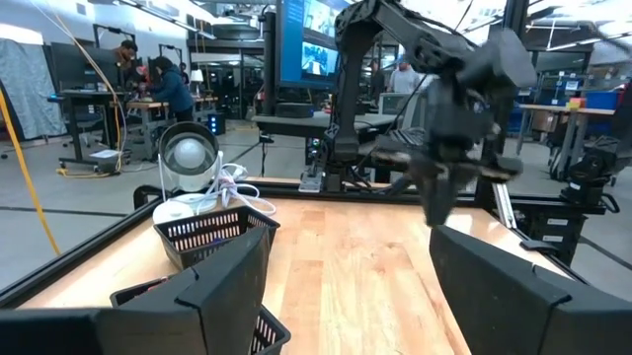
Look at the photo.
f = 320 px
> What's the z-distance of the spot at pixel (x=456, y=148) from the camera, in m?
approximately 0.384 m
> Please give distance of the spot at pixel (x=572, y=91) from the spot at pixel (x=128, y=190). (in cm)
approximately 586.5 cm
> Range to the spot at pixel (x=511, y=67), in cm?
approximately 35.8 cm
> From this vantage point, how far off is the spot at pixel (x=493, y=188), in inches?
approximately 29.1 in
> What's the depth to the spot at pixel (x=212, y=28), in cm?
approximately 504.6 cm
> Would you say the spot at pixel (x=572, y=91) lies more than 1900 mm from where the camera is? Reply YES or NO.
YES
